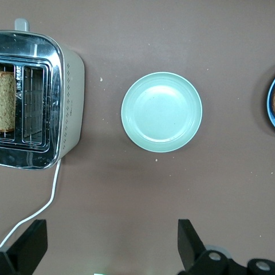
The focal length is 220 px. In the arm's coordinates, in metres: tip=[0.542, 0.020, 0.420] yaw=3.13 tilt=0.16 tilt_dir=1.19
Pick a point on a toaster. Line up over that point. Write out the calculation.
Toaster: pixel (29, 97)
Spot straight below the gripper: (133, 125)
Gap right in the picture ≈ -0.186 m
Gap up in the picture ≈ 0.082 m
Picture right, in the arm's axes = (cos(yaw), sin(yaw)) = (cos(3.13), sin(3.13)) = (-1.000, 0.012)
Picture up, in the arm's axes = (-sin(yaw), cos(yaw)) = (-0.012, -1.000)
Move = gap right · picture right + gap up · picture up = -0.186 · (-1.000, 0.012) + 0.082 · (-0.012, -1.000) = (0.185, -0.084) m
New position = tip + move = (0.542, 0.020) + (0.185, -0.084) = (0.727, -0.064) m
Distance to move = √(0.185² + (-0.084)²) = 0.203 m
Lined up before the move (within 0.02 m)? 0.203 ≥ 0.02, so no
